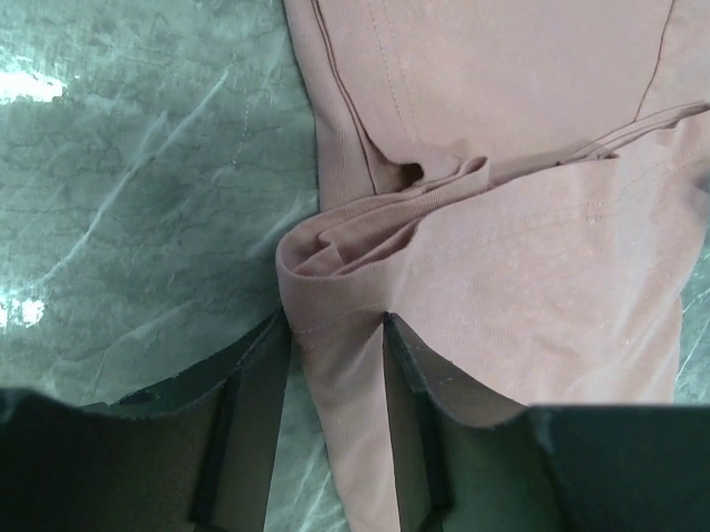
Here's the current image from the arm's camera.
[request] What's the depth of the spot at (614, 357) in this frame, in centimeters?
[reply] 24.5
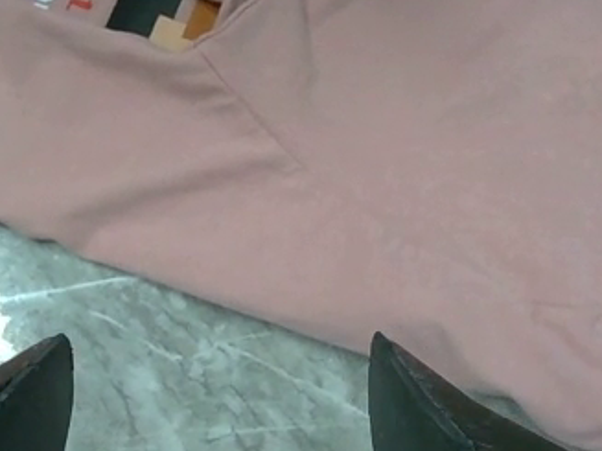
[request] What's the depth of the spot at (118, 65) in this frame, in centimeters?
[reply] 34.1
